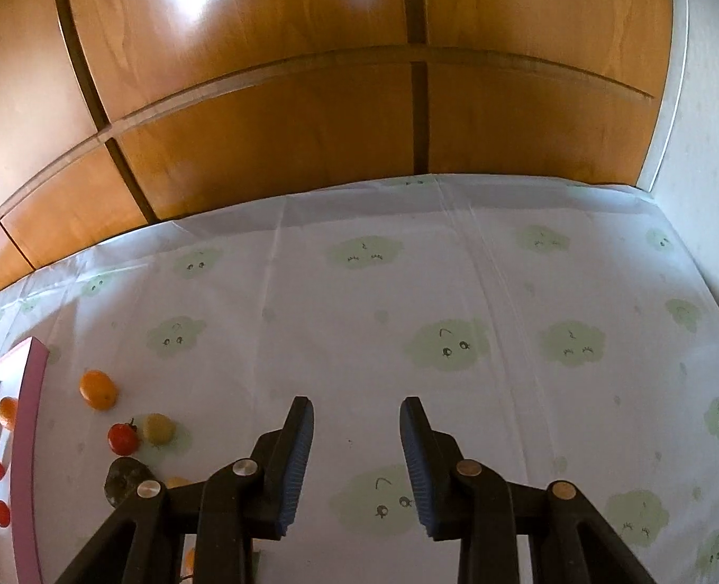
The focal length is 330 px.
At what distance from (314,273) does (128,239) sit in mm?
301

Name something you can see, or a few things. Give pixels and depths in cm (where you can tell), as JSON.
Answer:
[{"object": "red tomato", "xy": [123, 438], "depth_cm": 17.5}, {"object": "orange", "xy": [97, 389], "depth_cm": 19.7}, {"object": "pink-rimmed tray", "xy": [28, 452]}, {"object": "tablecloth", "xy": [469, 266], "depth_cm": 27.2}, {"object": "dark fruit", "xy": [126, 479], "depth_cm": 15.1}]

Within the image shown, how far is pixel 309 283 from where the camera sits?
27.6 cm

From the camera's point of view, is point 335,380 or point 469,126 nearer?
point 335,380

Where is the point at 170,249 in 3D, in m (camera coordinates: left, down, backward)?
(0.224, -0.055, -0.337)

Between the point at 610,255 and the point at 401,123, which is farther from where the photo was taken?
the point at 401,123

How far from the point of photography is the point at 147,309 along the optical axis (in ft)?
0.917

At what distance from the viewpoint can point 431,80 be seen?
0.291 meters

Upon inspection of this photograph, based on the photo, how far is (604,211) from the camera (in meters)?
0.316

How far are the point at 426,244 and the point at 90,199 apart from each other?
18.71 inches

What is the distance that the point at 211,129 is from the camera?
0.317 m

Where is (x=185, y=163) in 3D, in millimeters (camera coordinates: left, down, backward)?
(215, -165, -344)

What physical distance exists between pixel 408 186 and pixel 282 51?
0.209m

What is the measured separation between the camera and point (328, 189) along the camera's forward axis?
37.5 centimetres

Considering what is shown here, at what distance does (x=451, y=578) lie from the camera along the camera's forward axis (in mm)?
123

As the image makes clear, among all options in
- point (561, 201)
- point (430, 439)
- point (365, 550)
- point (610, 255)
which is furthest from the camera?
point (561, 201)

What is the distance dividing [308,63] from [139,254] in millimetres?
298

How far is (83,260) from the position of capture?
14.41 inches
